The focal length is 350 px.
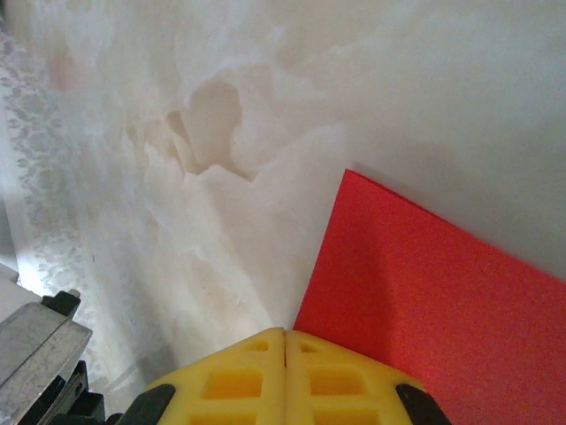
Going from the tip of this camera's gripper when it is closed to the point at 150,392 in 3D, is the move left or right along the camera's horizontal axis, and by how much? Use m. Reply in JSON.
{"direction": "left", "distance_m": 0.024}

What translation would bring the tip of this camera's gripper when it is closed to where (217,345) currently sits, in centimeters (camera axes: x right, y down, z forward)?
(-2.4, 1.1, 3.2)

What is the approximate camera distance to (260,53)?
0.082 m

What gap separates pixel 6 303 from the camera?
0.361 feet

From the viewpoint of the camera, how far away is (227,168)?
100mm

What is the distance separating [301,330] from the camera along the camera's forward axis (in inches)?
3.49

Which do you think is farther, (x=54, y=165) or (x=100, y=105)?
(x=54, y=165)

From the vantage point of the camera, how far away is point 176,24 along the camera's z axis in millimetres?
104

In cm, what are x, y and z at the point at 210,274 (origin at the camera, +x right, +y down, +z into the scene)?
(-2.5, 2.0, 11.9)

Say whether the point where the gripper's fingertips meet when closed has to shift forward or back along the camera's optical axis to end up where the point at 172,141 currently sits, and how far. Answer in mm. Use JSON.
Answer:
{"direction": "forward", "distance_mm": 26}

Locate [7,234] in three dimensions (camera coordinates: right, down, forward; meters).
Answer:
(-0.416, 0.027, 0.520)

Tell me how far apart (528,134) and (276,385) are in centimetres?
5.8

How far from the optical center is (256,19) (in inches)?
3.17

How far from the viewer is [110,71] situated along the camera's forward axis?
0.475 feet

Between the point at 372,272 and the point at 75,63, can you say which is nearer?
the point at 372,272

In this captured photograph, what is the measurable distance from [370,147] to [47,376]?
118 mm

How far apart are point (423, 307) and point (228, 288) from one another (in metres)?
0.065

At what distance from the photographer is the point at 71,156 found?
0.686 feet

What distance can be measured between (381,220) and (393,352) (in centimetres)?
2.8

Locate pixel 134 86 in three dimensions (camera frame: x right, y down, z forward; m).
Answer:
(-0.056, -0.049, 0.131)

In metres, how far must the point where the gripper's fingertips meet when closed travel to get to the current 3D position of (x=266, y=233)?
0.031

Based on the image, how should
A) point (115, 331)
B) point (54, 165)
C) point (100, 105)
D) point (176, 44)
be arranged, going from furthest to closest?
point (54, 165) → point (115, 331) → point (100, 105) → point (176, 44)

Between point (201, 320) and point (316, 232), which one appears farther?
point (201, 320)

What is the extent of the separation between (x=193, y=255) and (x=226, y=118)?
0.173ft

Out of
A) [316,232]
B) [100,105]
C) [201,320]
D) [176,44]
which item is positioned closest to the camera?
[316,232]

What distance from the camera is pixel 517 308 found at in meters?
0.054

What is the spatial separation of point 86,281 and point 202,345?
0.502 ft
